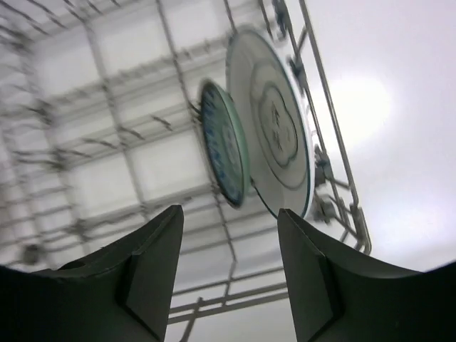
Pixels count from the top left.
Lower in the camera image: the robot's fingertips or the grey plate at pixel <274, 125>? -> The robot's fingertips
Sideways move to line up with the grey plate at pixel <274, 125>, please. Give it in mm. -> 47 mm right
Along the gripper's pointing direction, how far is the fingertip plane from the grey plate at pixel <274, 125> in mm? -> Approximately 146 mm
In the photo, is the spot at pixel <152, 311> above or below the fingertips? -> Below
